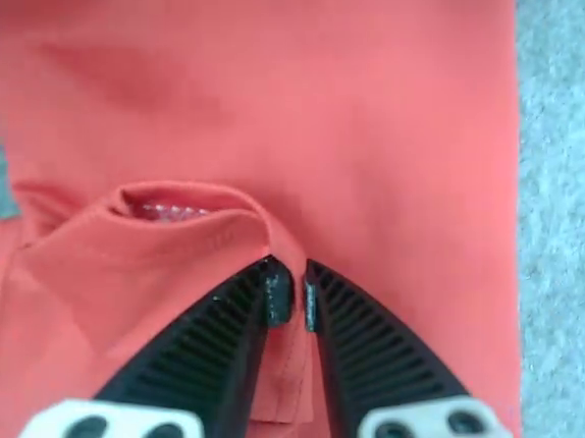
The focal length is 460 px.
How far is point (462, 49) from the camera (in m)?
0.155
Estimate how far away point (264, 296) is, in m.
0.112
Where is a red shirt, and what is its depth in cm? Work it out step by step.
Pixel: (298, 71)
Opposite edges: (14, 193), (515, 193)
Apparent span = 515 - 14 = 501 px
True span ≈ 15.9 cm
Depth = focal length * true span / apparent span = 460 * 15.9 / 501 = 14.6 cm
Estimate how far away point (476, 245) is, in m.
0.168
